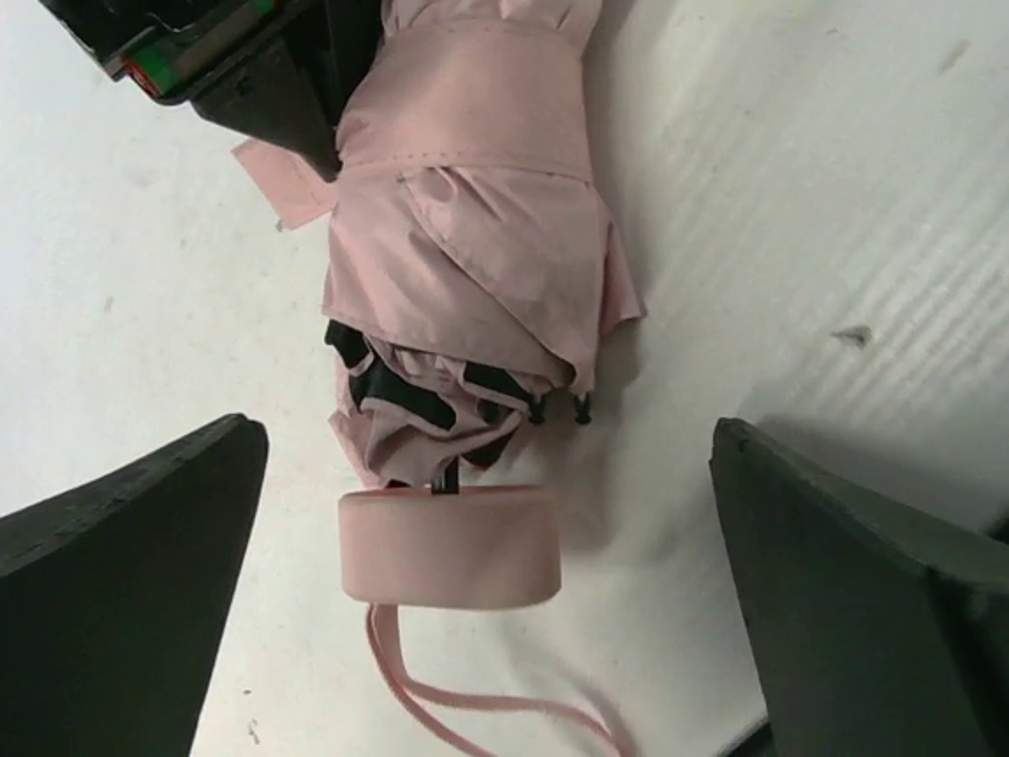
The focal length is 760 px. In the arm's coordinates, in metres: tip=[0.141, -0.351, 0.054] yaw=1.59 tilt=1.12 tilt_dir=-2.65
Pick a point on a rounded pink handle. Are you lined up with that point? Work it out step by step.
Rounded pink handle: at (449, 543)
Where the gripper would land if it went straight down: (547, 426)
Gap right in the picture ≈ -0.010 m
Gap up in the picture ≈ -0.024 m
Picture right, in the arm's axes = (cos(yaw), sin(yaw)) = (cos(1.59), sin(1.59)) = (-0.019, 1.000)
Picture up, in the arm's axes = (-sin(yaw), cos(yaw)) = (-1.000, -0.019)
Move = gap right × picture right + gap up × picture up = -0.010 × (-0.019, 1.000) + (-0.024) × (-1.000, -0.019) = (0.024, -0.010) m
Goal = tip + move = (0.141, -0.351) + (0.024, -0.010) = (0.165, -0.361) m
Length of the move = √(0.024² + (-0.010)²) = 0.026 m
Lined up (within 0.02 m)? 0.026 ≥ 0.02, so no
